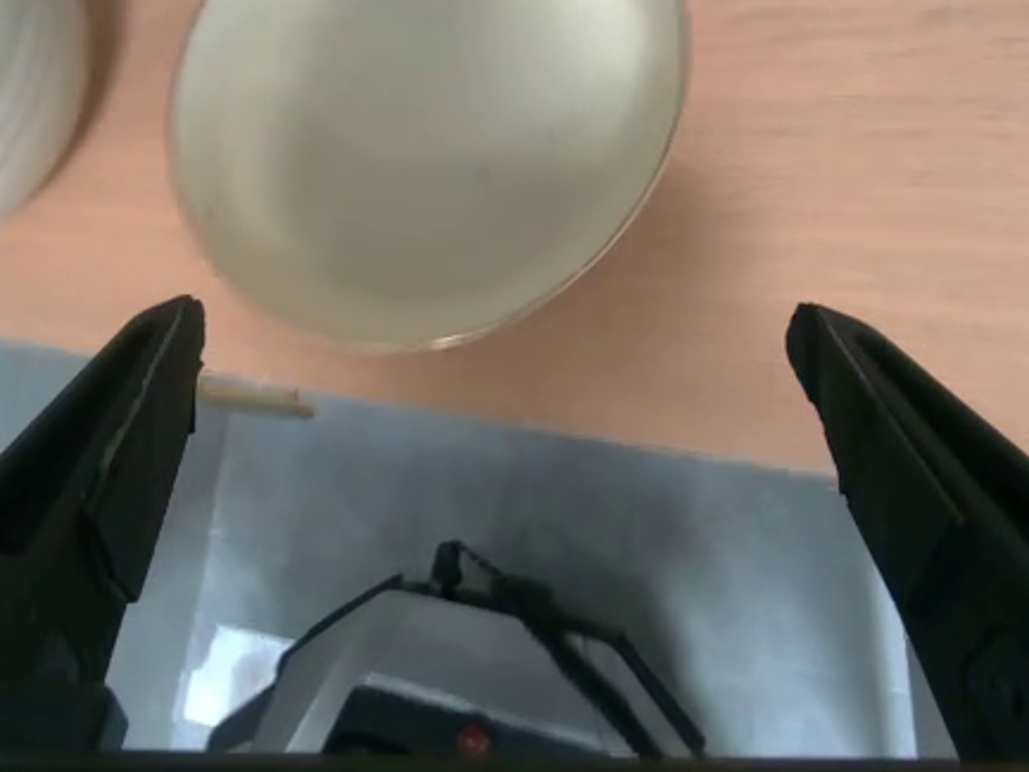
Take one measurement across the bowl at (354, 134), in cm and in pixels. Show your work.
Real span ≈ 14.3 cm
Endpoints: (169, 134), (673, 134)
Apparent span = 673 - 169 = 504 px
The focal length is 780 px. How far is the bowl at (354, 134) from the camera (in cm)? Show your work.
Distance = focal length × real span / apparent span = 780 × 14.3 / 504 = 22.1 cm
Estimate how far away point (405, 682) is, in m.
0.84
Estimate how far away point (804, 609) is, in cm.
82.0
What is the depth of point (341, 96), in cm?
24.6
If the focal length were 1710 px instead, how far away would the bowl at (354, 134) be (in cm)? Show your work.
Distance = focal length × real span / apparent span = 1710 × 14.3 / 504 = 48.5 cm
